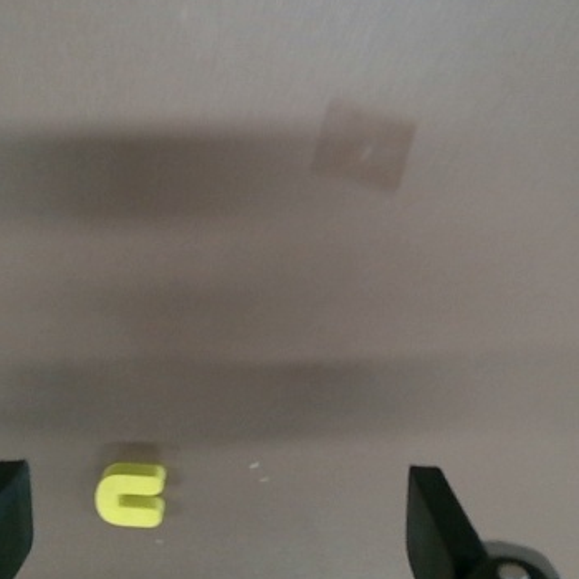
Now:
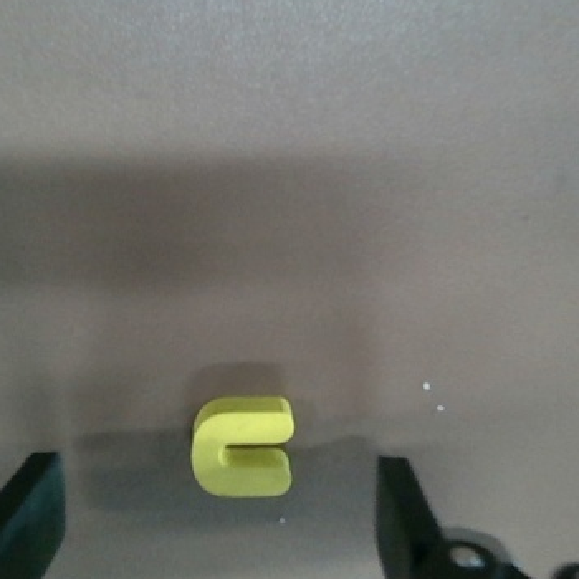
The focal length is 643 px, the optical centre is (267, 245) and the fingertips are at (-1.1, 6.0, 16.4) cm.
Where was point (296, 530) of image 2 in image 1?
[170, 547]
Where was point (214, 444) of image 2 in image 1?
[111, 492]
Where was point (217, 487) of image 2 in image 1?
[112, 518]
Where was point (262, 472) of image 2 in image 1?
[142, 511]
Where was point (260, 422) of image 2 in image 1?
[141, 482]
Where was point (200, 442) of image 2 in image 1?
[102, 489]
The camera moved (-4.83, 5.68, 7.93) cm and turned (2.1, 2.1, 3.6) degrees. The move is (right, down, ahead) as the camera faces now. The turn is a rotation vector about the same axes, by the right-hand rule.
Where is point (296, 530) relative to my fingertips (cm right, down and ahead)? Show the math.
Match in image 1: (170, 547)
Lens distortion: small
With the camera's turn undone = (170, 547) rotated by (-2.1, -2.1, -3.6) degrees = (164, 585)
Parallax in x = 164 − 296 = -132 px
Pixels from centre = 164 − 267 = -103 px
Depth = (focal length × move right − pixels from centre × move ahead) ÷ parallax = (643 × (-4.83) − (-103) × 7.93) ÷ (-132) = (-3105.69 − (-816.79)) ÷ (-132) = -2288.9 ÷ (-132) = 17.3 cm
Right of the camera = (x − centre x) × depth ÷ focal length = (296 − 267) × 17.3 ÷ 643 = 0.8 cm
Down from the camera = (y − centre y) × depth ÷ focal length = (530 − 245) × 17.3 ÷ 643 = 7.7 cm
From the fingertips = (right, down, depth) − fingertips = (0.8, 7.7, 17.3) − (-1.1, 6.0, 16.4) = (1.9, 1.7, 0.9) cm
Between the fingers? no
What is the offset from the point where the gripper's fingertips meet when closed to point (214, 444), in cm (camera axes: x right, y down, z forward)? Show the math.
Match in image 1: (111, 492)
Lens distortion: small
With the camera's turn undone = (111, 492) rotated by (-2.1, -2.1, -3.6) degrees = (100, 532)
Parallax in x = 100 − 214 = -114 px
Pixels from centre = 100 − 267 = -167 px
Depth = (focal length × move right − pixels from centre × move ahead) ÷ parallax = (643 × (-4.83) − (-167) × 7.93) ÷ (-114) = (-3105.69 − (-1324.31)) ÷ (-114) = -1781.38 ÷ (-114) = 15.6 cm
Right of the camera = (x − centre x) × depth ÷ focal length = (214 − 267) × 15.6 ÷ 643 = -1.3 cm
Down from the camera = (y − centre y) × depth ÷ focal length = (444 − 245) × 15.6 ÷ 643 = 4.8 cm
From the fingertips = (right, down, depth) − fingertips = (-1.3, 4.8, 15.6) − (-1.1, 6.0, 16.4) = (-0.2, -1.2, -0.8) cm
Between the fingers? maybe
